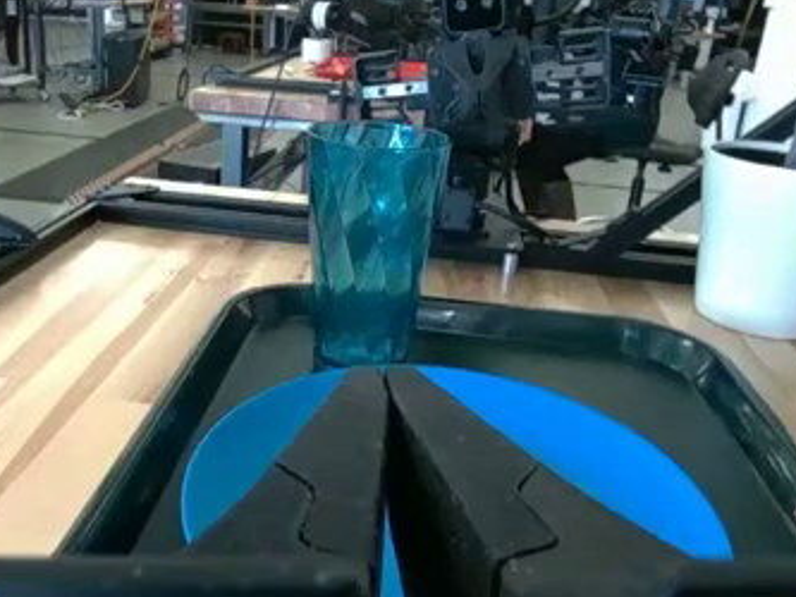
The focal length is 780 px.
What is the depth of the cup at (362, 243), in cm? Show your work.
Actual size ≈ 7.8 cm
Edges: (311, 243), (429, 243)
Size in pixels = 429 − 311 = 118 px
Distance = focal length × actual size ÷ size in pixels = 780 × 7.8 ÷ 118 = 51.6 cm
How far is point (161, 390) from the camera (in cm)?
49.1
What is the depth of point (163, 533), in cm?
36.1
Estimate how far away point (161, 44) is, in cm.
518.2
